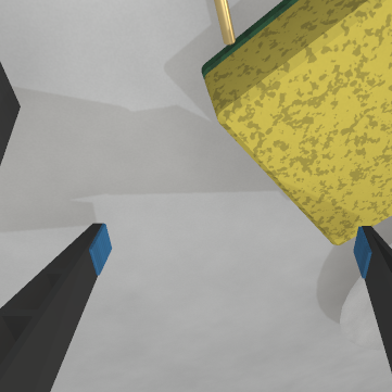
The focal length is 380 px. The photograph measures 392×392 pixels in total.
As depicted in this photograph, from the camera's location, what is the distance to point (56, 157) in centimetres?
15.0

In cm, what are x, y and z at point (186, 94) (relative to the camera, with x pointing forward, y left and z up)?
(13.8, 0.3, 3.6)

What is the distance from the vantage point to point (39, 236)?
0.18 m

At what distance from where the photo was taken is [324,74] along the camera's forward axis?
101mm

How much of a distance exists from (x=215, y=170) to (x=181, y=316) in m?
0.12

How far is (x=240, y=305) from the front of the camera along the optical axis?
9.74 inches

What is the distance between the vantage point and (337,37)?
95 millimetres

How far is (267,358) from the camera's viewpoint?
1.041 ft

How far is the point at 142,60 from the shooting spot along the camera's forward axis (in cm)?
12.8

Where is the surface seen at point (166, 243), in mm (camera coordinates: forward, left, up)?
(193, 14, -24)

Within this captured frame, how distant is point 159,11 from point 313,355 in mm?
318

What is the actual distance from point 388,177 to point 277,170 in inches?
1.82

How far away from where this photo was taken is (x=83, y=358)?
26.1 cm

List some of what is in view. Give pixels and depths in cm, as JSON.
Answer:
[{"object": "sponge", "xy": [337, 99], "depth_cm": 10.7}]
